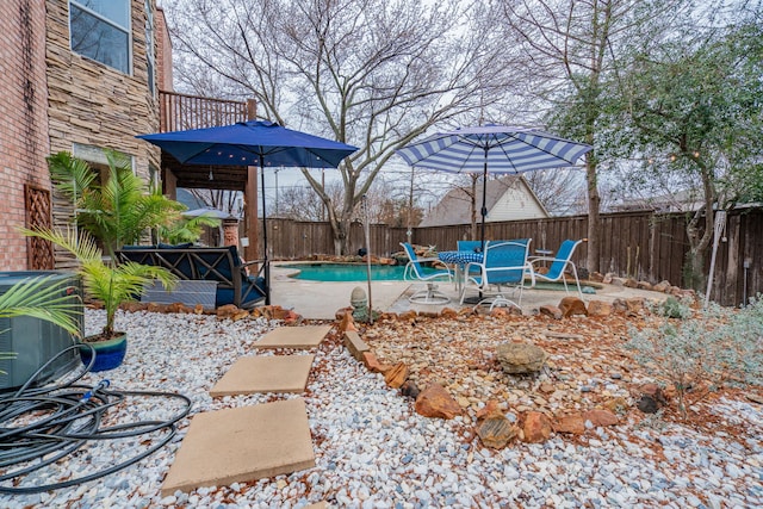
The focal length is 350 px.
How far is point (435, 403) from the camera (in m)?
1.76
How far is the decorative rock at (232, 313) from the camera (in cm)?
366.6
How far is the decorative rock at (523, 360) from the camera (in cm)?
203.9
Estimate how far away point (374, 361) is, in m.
2.29
